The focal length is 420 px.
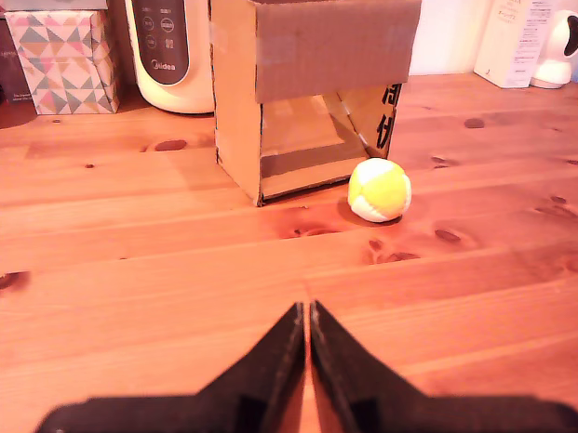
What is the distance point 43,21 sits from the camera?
491 millimetres

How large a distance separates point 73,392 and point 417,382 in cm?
20.4

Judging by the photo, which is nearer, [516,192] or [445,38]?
[516,192]

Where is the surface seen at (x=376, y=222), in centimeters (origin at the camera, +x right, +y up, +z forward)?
(8.2, -0.6, 39.1)

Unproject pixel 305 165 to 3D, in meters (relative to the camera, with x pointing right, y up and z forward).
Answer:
(0.018, 0.055, 0.451)

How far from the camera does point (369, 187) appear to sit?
366mm

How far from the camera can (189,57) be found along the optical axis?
51.4cm

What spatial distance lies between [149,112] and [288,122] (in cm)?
22.5

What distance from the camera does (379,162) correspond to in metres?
0.380

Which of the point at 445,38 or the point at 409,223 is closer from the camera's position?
the point at 409,223

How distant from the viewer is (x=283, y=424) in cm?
8.0

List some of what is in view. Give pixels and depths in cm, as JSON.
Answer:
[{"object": "footbag", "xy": [381, 190], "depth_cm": 36.6}, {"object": "cardboard dice tower", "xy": [310, 84], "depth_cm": 36.3}, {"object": "cream appliance", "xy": [170, 51], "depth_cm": 50.4}]

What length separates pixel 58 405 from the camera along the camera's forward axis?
23.6 cm

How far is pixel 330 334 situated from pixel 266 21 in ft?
0.905

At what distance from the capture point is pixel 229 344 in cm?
27.5

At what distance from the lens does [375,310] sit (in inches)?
11.93

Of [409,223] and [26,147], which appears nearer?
[409,223]

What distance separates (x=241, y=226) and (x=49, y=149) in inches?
10.50
